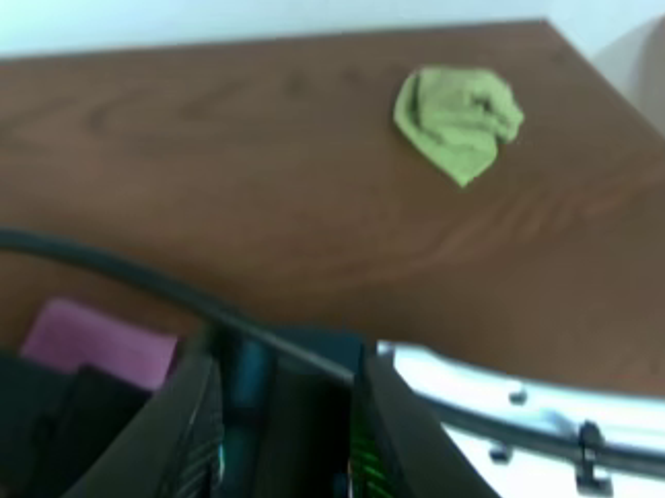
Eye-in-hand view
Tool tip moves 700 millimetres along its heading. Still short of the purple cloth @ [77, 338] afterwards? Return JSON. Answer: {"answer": false}
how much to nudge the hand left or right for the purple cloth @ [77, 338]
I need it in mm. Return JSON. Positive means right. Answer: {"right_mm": -149}
